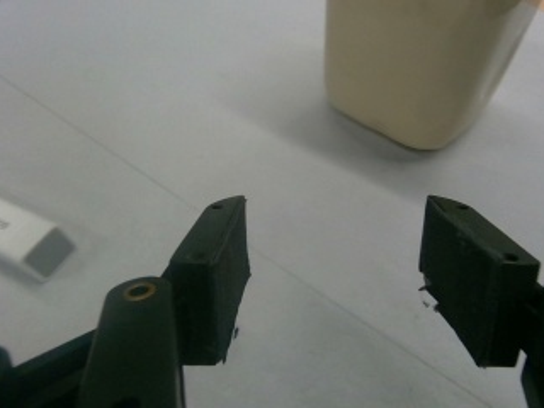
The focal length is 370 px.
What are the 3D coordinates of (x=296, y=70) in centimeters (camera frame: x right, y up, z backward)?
(1.7, 8.8, -24.4)

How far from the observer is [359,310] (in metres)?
0.145

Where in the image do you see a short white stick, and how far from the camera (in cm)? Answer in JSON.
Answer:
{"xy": [2, 230], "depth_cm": 15.5}

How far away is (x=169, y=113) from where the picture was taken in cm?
22.6

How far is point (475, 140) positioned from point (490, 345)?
0.514 ft

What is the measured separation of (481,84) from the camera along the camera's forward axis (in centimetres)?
15.6

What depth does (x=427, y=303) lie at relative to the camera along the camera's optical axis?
14.4 centimetres

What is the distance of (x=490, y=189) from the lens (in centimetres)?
17.5

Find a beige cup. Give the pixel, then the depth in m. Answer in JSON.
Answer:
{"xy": [419, 60], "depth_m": 0.151}

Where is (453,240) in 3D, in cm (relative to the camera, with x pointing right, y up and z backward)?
(4.2, -0.8, -8.3)

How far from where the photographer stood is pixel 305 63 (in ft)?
0.815

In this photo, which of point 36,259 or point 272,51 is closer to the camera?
point 36,259

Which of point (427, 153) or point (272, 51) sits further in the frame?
point (272, 51)

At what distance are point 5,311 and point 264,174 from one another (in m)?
0.123

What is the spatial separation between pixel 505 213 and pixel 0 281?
22.7cm

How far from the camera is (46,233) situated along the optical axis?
0.154 meters

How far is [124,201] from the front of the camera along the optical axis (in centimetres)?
18.7

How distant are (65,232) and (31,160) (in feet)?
0.192
